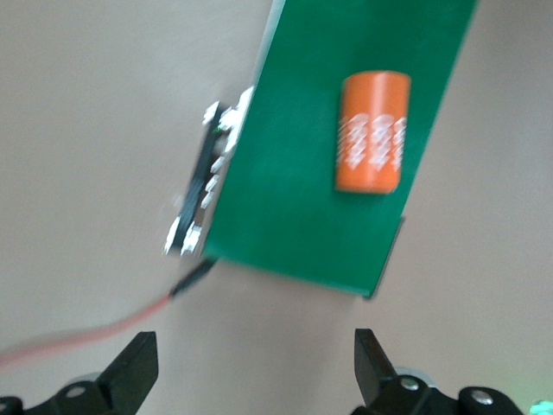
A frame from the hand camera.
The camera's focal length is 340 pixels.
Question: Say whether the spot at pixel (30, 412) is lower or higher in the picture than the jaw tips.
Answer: Lower.

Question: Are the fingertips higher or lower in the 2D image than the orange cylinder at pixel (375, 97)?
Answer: Lower.

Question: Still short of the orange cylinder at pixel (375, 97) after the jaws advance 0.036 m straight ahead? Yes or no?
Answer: Yes.

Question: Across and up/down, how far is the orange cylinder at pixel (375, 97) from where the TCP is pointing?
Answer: Right by 0.079 m, up by 0.136 m.

